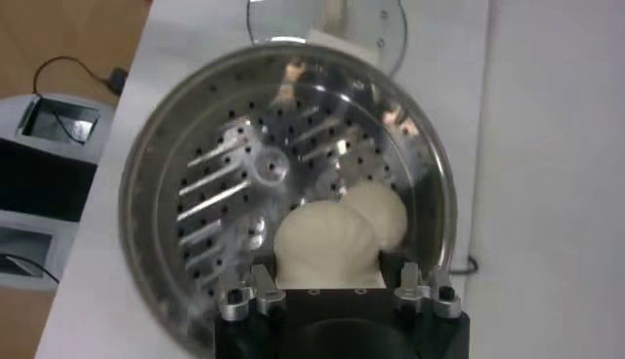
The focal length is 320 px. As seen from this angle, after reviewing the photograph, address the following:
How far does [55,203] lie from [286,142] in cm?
83.5

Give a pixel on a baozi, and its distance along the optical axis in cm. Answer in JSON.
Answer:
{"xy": [327, 244], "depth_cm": 23.4}

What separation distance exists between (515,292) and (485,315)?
5.6 cm

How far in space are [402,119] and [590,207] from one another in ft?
1.225

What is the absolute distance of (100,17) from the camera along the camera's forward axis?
4.128 feet

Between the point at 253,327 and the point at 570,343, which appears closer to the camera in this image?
the point at 253,327

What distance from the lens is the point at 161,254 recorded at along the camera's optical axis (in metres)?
0.319

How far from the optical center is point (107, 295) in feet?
1.448

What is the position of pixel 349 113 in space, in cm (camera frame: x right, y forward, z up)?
(3.9, 36.7, 8.2)

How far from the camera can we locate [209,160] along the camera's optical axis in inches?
13.66

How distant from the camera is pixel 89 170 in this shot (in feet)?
3.028

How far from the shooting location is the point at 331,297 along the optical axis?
159 mm

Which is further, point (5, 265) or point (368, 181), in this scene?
point (5, 265)

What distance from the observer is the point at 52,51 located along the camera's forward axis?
1.209m

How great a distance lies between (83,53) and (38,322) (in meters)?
0.970

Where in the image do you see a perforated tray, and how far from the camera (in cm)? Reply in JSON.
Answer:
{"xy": [225, 185], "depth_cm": 34.4}

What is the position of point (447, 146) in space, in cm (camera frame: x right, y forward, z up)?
(23.0, 55.5, 6.7)

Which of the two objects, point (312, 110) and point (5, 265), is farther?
point (5, 265)

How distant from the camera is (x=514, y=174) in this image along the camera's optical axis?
50.1 centimetres
